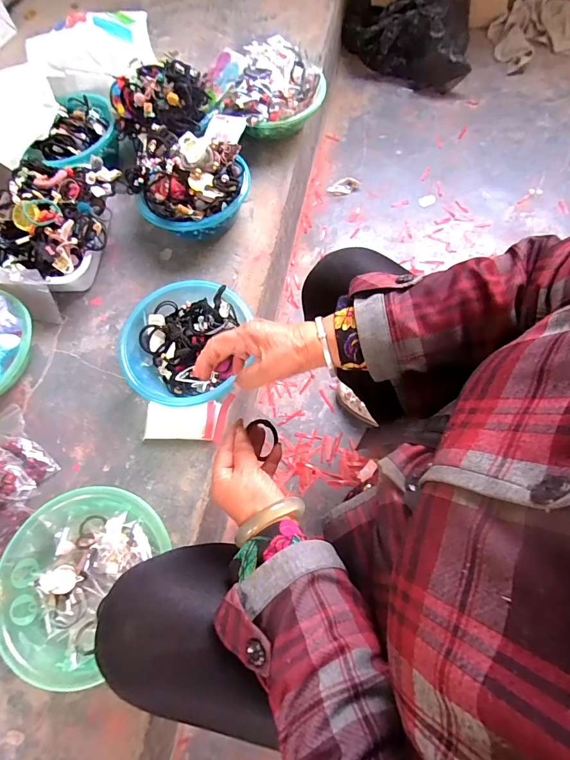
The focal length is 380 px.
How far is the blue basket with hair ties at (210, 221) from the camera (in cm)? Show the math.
Endpoints: (142, 218), (250, 174)
Actual size ≈ 23.3 cm
Apparent size = √((250 - 142)² + (218 - 174)²) = 117 px
Distance from the camera = focal length · actual size / apparent size = 380 · 23.3 / 117 = 75.7 cm
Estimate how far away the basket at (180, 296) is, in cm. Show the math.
Endpoints: (127, 318), (252, 318)
Actual size ≈ 21.9 cm
Apparent size = 252 - 127 = 125 px
Distance from the camera = focal length · actual size / apparent size = 380 · 21.9 / 125 = 66.6 cm
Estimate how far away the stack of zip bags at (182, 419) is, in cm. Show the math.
Endpoints: (146, 420), (217, 421)
Actual size ≈ 12.3 cm
Apparent size = √((217 - 146)² + (421 - 420)²) = 71 px
Distance from the camera = focal length · actual size / apparent size = 380 · 12.3 / 71 = 65.8 cm
